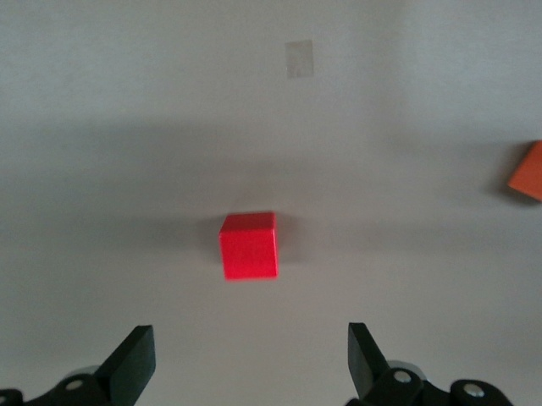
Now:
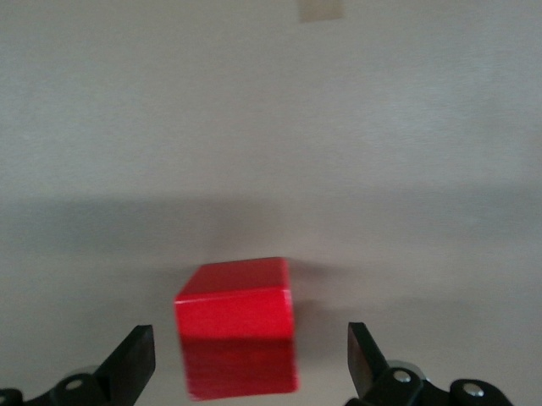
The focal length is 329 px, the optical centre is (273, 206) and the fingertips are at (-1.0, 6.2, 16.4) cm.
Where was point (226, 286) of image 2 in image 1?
[243, 227]
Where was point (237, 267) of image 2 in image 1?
[248, 216]
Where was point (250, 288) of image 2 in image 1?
[256, 229]
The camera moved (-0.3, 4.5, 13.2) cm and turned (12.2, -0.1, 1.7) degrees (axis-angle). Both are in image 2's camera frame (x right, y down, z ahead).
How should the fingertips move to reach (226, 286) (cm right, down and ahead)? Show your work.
In image 1: (243, 227)
Lens distortion: small
Corrected for the turn = (243, 227) rotated by (-12.2, 0.1, -1.7) degrees = (244, 300)
Shift in x = 244 - 226 = 18 px
Pixels from centre = 244 - 273 = -29 px
Depth = (focal length * move right - pixels from centre * move ahead) / shift = (329 * (-0.3) - (-29) * 13.2) / 18 = (-98.7 - (-382.8)) / 18 = 284.1 / 18 = 15.8 cm
Right of the camera = (x - centre x) * depth / focal length = (226 - 273) * 15.8 / 329 = -2.3 cm
Down from the camera = (y - centre y) * depth / focal length = (286 - 206) * 15.8 / 329 = 3.8 cm
Offset = (right, down, depth) - fingertips = (-2.3, 3.8, 15.8) - (-1.0, 6.2, 16.4) = (-1.3, -2.4, -0.6) cm
Between the fingers? no
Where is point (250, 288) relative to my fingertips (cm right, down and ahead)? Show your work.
In image 1: (256, 229)
Lens distortion: small
Corrected for the turn = (256, 229) rotated by (-12.2, 0.1, -1.7) degrees = (258, 302)
Shift in y = 302 - 288 = 14 px
Pixels from centre = 302 - 206 = 96 px
Depth = (focal length * move down - pixels from centre * move ahead) / shift = (329 * 4.5 - 96 * 13.2) / 14 = (1480.5 - 1267.2) / 14 = 213.3 / 14 = 15.2 cm
Right of the camera = (x - centre x) * depth / focal length = (250 - 273) * 15.2 / 329 = -1.1 cm
Down from the camera = (y - centre y) * depth / focal length = (288 - 206) * 15.2 / 329 = 3.8 cm
Offset = (right, down, depth) - fingertips = (-1.1, 3.8, 15.2) - (-1.0, 6.2, 16.4) = (-0.1, -2.4, -1.2) cm
Between the fingers? no
